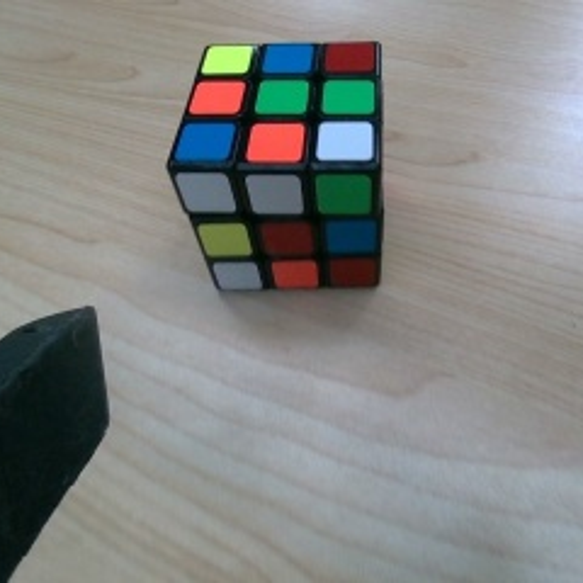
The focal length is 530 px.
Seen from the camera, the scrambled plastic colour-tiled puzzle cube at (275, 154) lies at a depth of 0.141m.
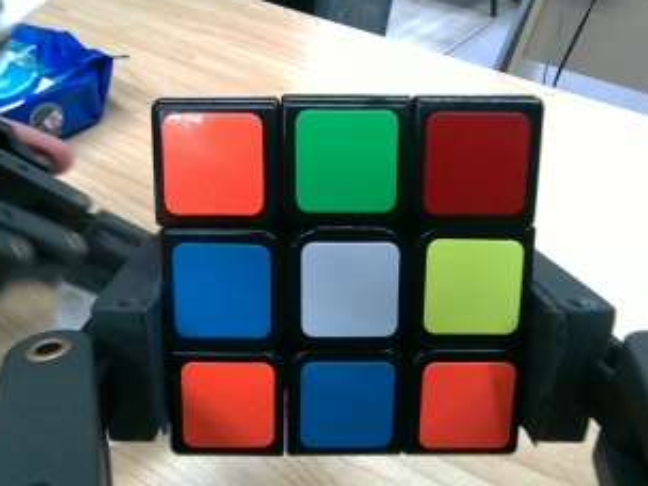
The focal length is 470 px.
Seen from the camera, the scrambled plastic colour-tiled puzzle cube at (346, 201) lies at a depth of 0.073m.
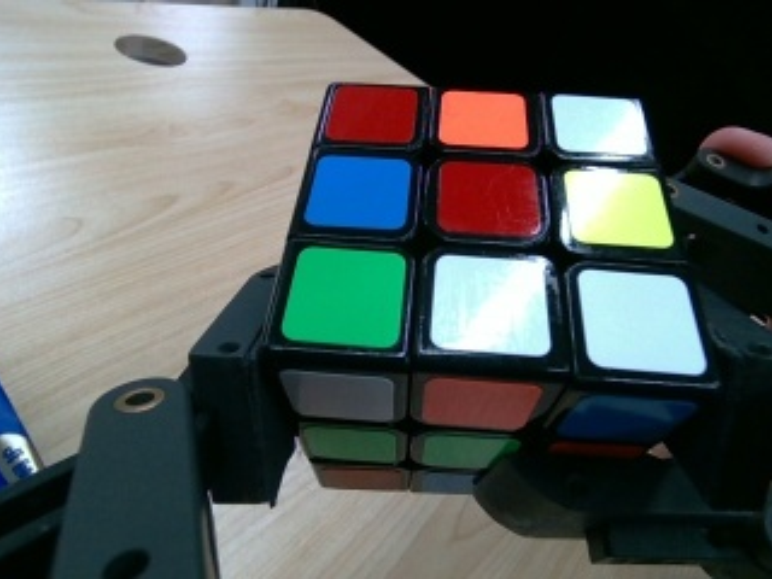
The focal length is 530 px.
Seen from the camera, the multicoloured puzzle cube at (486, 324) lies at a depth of 0.067m.
